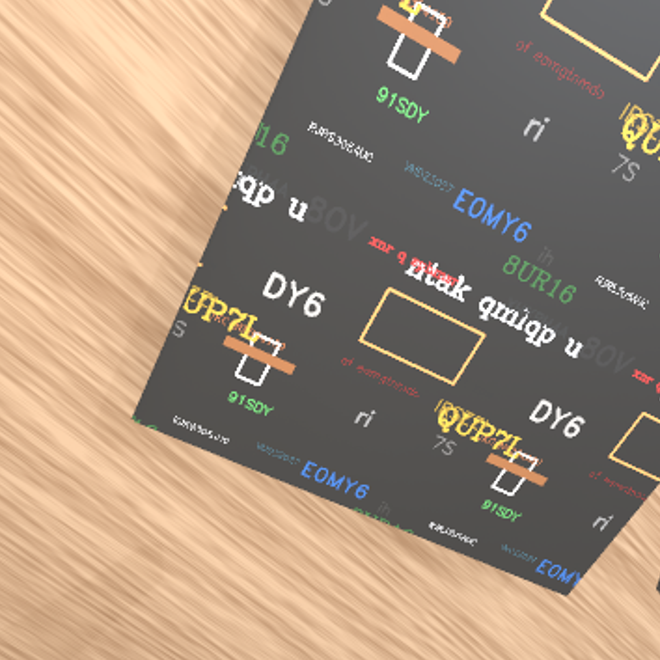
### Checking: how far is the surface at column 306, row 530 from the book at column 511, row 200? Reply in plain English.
As the crow flies, the surface at column 306, row 530 to the book at column 511, row 200 is 12.7 centimeters.

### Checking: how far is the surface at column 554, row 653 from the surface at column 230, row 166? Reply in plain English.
As the crow flies, the surface at column 554, row 653 to the surface at column 230, row 166 is 22.2 centimeters.

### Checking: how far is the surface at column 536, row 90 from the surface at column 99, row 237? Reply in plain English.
As the crow flies, the surface at column 536, row 90 to the surface at column 99, row 237 is 12.2 centimeters.

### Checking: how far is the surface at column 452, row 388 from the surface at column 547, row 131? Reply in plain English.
As the crow flies, the surface at column 452, row 388 to the surface at column 547, row 131 is 7.2 centimeters.

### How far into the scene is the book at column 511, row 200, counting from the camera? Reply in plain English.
The z-distance from the camera to the book at column 511, row 200 is 15.9 centimeters.

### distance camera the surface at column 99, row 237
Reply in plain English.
Measured from the camera, the surface at column 99, row 237 is 16.5 centimeters away.

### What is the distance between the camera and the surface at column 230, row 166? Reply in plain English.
The surface at column 230, row 166 lies at roughly 16.4 centimeters from the camera.

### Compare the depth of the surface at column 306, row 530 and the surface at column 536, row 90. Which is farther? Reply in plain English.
Of the pair the surface at column 306, row 530 and the surface at column 536, row 90, the one farther out is the surface at column 306, row 530.

